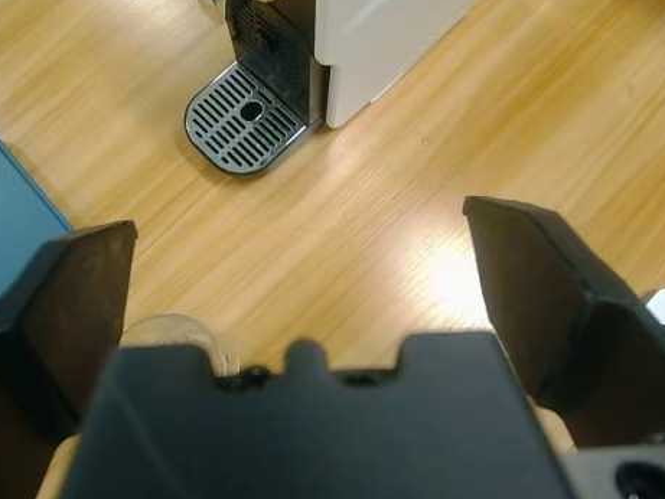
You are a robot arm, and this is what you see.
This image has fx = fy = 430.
Question: Wider than 200 mm? I mean the drip tray at [237, 123].
A) Yes
B) No
Answer: B) No

Question: the depth at the drip tray at [237, 123]?
A) 688 mm
B) 341 mm
C) 1388 mm
Answer: B) 341 mm

